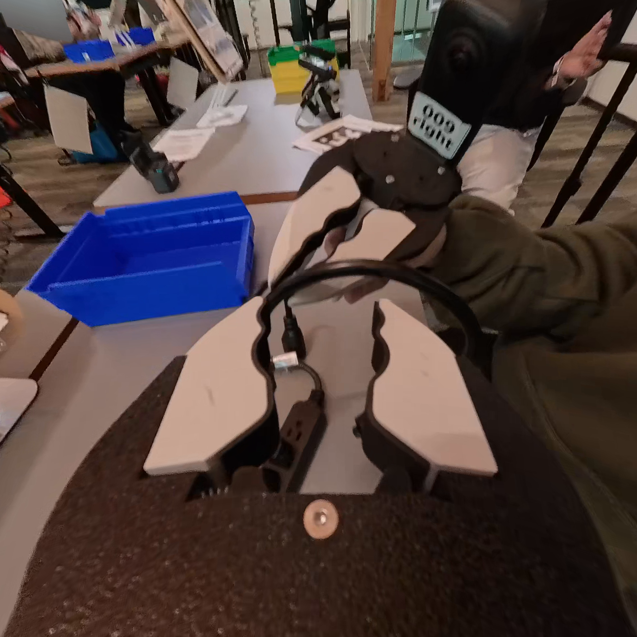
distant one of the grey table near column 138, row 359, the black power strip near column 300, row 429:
the grey table
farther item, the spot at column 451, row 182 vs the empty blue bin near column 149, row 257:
the empty blue bin near column 149, row 257
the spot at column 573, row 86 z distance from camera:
870 mm
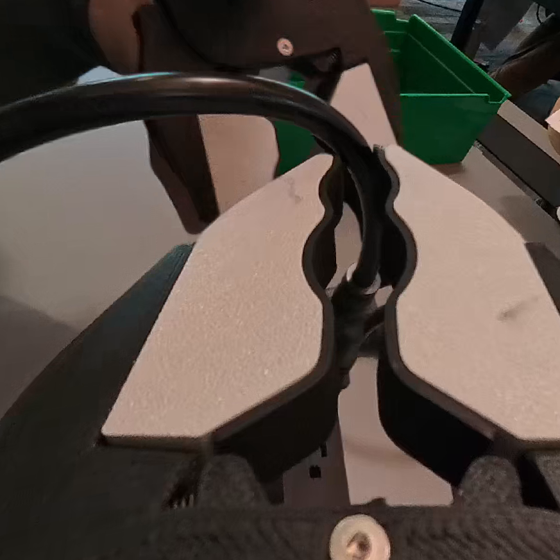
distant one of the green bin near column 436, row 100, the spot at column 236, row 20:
the green bin near column 436, row 100
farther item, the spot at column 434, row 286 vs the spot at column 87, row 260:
the spot at column 87, row 260
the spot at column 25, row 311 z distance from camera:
369 mm
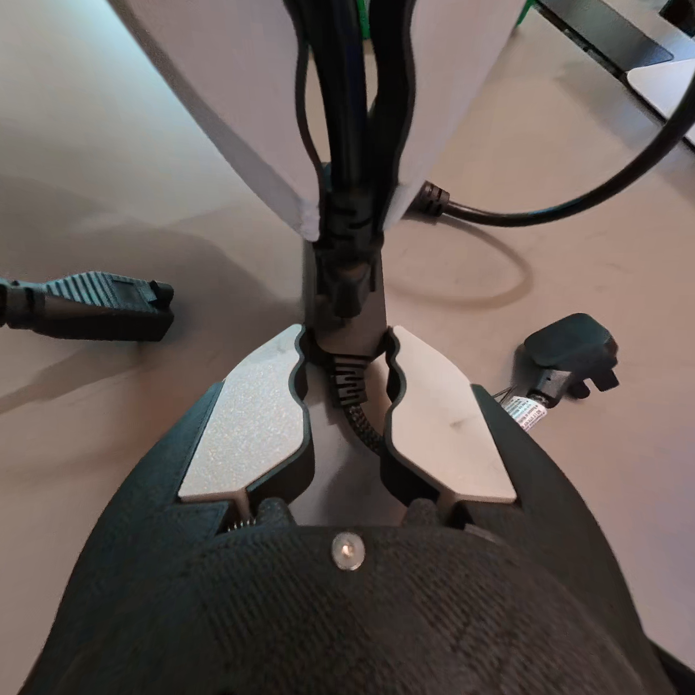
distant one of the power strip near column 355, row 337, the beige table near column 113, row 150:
the beige table
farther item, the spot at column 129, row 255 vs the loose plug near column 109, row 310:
the spot at column 129, row 255
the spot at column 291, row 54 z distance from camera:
48 mm
